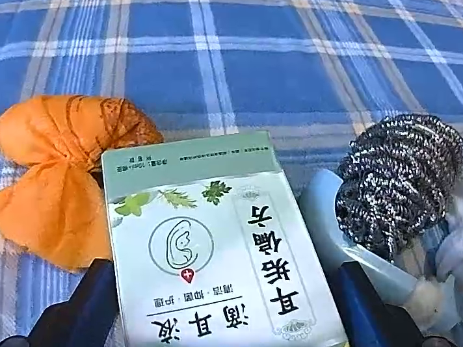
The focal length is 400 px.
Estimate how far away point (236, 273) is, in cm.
10.4
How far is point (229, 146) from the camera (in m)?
0.131
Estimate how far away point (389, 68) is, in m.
0.216
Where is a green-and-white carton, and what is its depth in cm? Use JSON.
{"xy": [230, 318], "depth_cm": 9.6}
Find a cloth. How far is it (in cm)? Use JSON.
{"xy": [52, 212], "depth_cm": 11.8}
